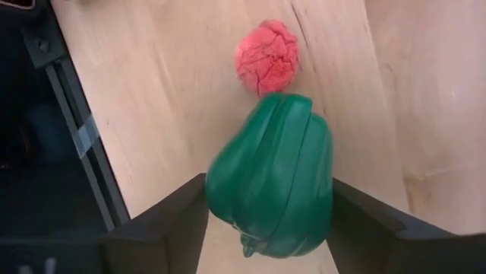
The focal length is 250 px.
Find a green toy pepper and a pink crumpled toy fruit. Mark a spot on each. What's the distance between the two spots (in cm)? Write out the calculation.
Green toy pepper: at (274, 175), depth: about 7.7 cm
Pink crumpled toy fruit: at (267, 56), depth: about 9.7 cm
Gap across the image: about 4.4 cm
Depth gap = 9.7 - 7.7 = 2.0 cm
Distance = sqrt(gap across the image^2 + depth gap^2) = sqrt(4.4^2 + 2.0^2) = 4.8 cm
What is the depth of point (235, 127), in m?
0.122
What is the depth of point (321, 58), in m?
0.106
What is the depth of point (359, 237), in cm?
7.2
